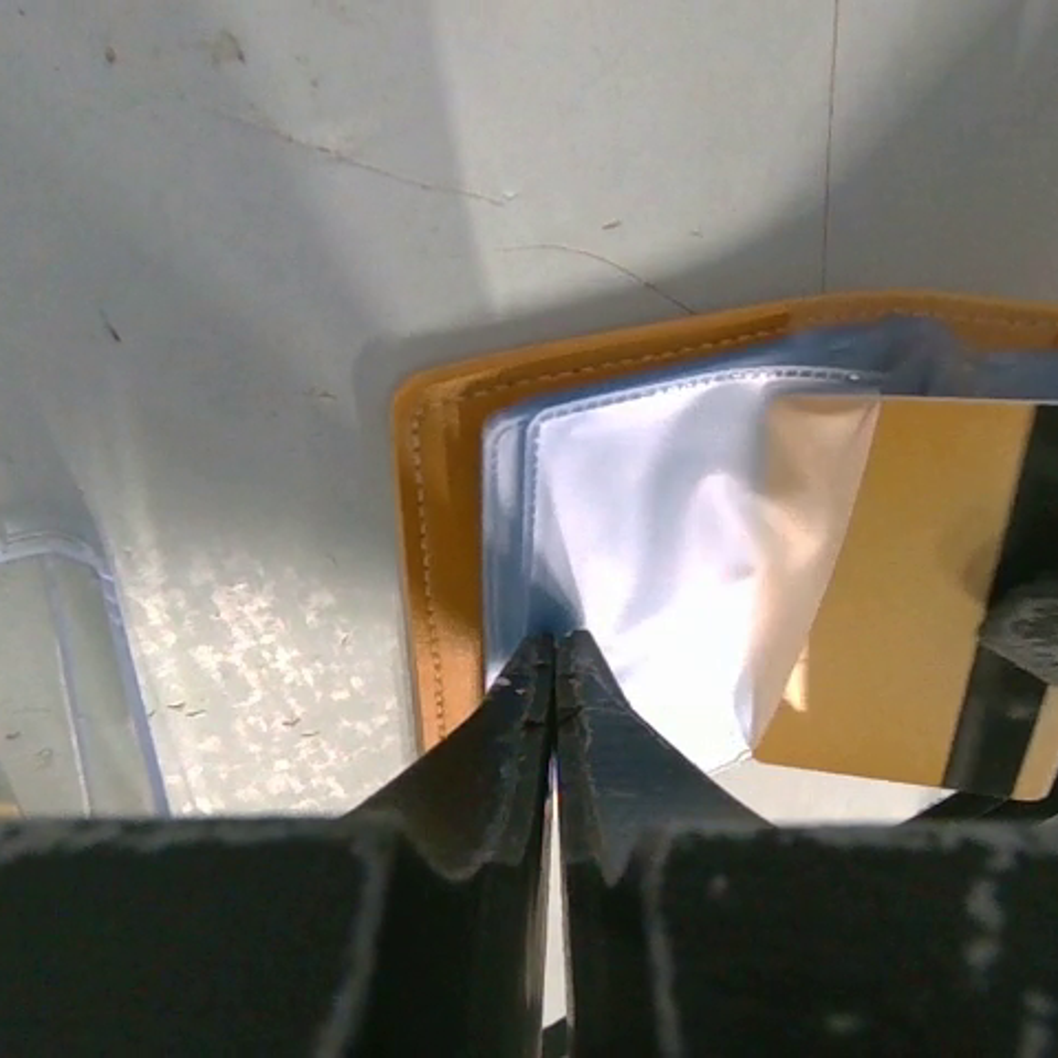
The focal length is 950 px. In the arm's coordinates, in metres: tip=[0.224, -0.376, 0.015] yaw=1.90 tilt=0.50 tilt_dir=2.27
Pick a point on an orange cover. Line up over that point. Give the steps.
Orange cover: at (424, 532)
Going straight down, the gripper lands at: (528, 620)
Gap right in the image: about -0.017 m
Gap up in the image: about 0.026 m
Image right, in the arm's axes = (cos(yaw), sin(yaw)) = (cos(1.90), sin(1.90)) = (-0.323, 0.946)
Image up, in the arm's axes = (-sin(yaw), cos(yaw)) = (-0.946, -0.323)
Move = gap right * image right + gap up * image up = -0.017 * (-0.323, 0.946) + 0.026 * (-0.946, -0.323) = (-0.019, -0.024) m
New position = tip + move = (0.224, -0.376) + (-0.019, -0.024) = (0.205, -0.400) m
Distance to move = sqrt((-0.019)^2 + (-0.024)^2) = 0.031 m
Lined up already (within 0.02 m)? 0.031 >= 0.02, so no
